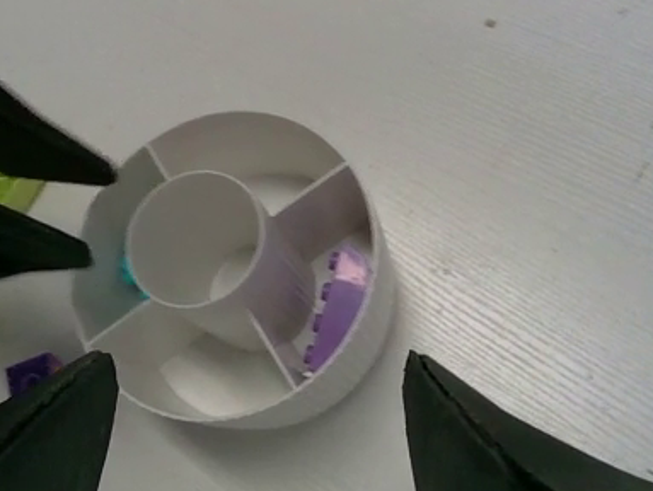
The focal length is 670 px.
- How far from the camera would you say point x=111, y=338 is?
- 0.304 metres
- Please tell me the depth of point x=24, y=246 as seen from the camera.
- 0.258 metres
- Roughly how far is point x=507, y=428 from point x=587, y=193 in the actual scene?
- 0.298 metres
